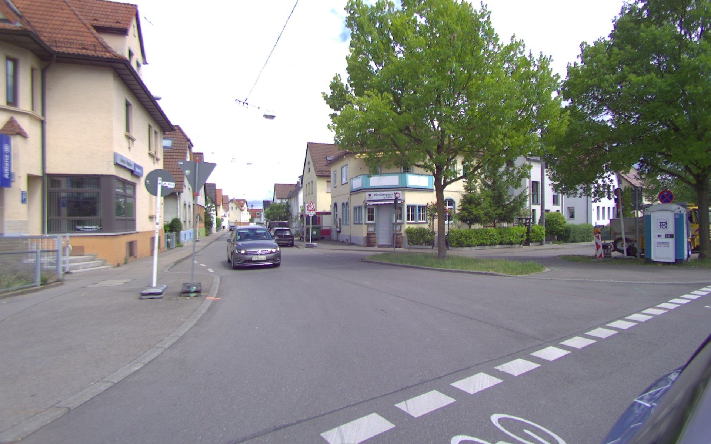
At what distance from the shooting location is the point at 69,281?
10.4 meters

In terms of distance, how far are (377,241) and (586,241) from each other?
23.0m

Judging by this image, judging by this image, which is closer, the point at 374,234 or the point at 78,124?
the point at 78,124

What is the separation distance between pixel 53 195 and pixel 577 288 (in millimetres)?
18055

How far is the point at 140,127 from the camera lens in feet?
59.0

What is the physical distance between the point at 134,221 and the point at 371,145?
11.5 m

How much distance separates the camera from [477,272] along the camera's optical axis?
11.2 m

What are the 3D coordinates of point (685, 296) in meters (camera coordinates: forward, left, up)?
(7.33, -6.68, -1.51)

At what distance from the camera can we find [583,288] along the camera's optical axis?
27.2ft

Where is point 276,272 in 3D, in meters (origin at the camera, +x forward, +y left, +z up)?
(12.13, 2.47, -1.73)

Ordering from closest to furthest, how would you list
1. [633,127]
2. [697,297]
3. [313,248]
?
[697,297], [633,127], [313,248]

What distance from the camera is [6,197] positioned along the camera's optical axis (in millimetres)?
11790

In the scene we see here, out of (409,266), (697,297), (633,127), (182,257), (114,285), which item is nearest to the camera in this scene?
(697,297)

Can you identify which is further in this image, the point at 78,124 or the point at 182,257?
the point at 182,257

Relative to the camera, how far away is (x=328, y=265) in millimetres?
13780

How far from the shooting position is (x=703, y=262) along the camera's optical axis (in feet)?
44.3

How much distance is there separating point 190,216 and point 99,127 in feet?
75.8

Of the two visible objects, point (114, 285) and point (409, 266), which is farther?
point (409, 266)

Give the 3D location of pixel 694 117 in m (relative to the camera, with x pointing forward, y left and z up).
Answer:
(11.98, -11.20, 3.16)

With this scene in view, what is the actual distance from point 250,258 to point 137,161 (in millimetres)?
8731

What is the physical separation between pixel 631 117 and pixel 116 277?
71.2ft

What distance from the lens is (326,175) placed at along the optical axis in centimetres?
4156

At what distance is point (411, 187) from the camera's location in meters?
25.7
